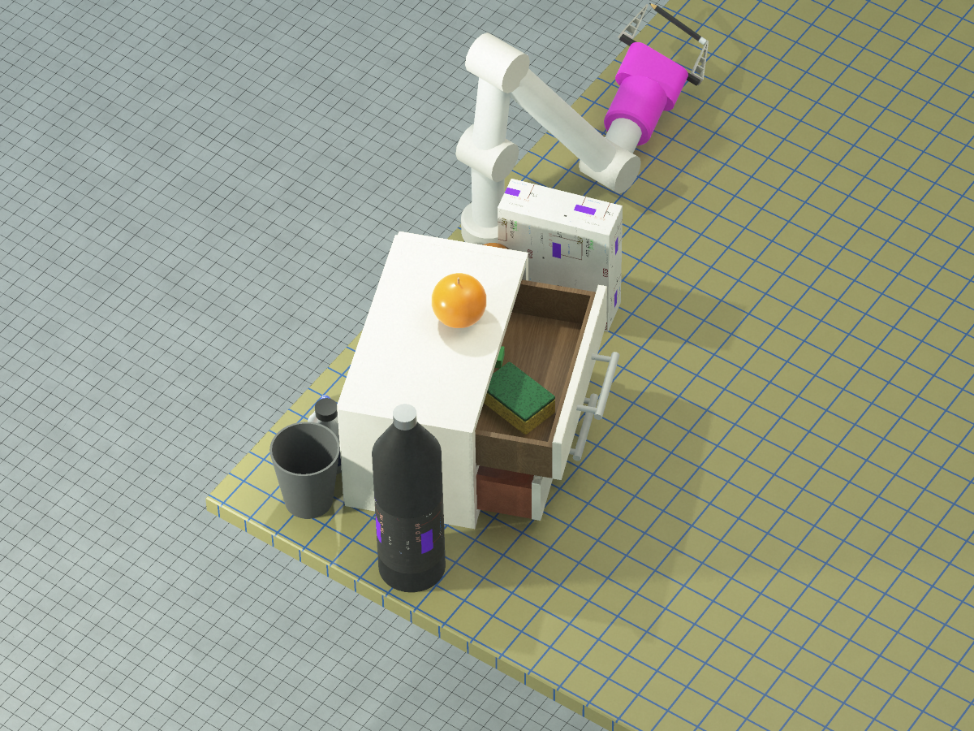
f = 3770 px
need distance the pencil near (678,23) to the box near (565,238)
(in centimetres)

53 cm

how far away is point (494,266) from the camera in this shot
(in centimetres)

500 cm

What's the distance from my viewpoint to the sponge near (519,398) in centimetres?

492 cm

Estimate depth: the box near (565,238). (in centimetres)

507 cm

Camera distance of the pencil near (678,23) in centimetres?

545 cm

